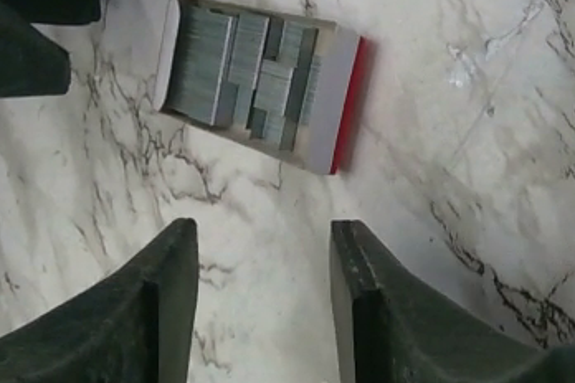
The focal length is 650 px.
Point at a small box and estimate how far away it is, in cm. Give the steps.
Pixel: (255, 76)
Edges: (243, 144), (268, 11)
Apparent span = √((268 − 243)² + (144 − 11)²) = 135 px
Physical span ≈ 4.0 cm
Depth = focal length × physical span ÷ apparent span = 650 × 4.0 ÷ 135 = 19.3 cm
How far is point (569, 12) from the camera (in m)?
0.14
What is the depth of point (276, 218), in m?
0.20
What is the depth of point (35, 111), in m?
0.29
